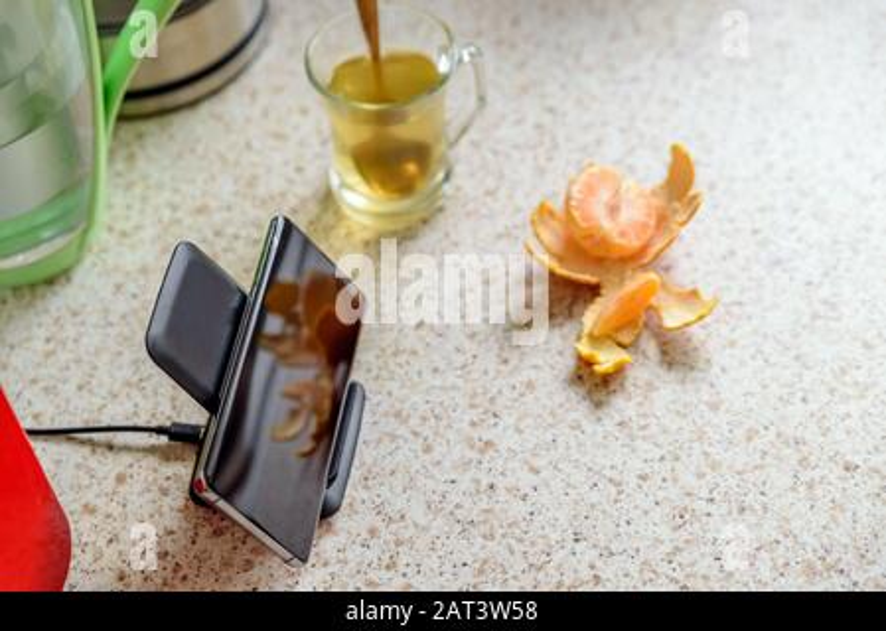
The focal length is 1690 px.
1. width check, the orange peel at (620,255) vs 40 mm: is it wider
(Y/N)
Y
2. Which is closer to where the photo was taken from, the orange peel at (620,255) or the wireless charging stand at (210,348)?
The wireless charging stand
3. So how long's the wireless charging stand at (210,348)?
117 mm
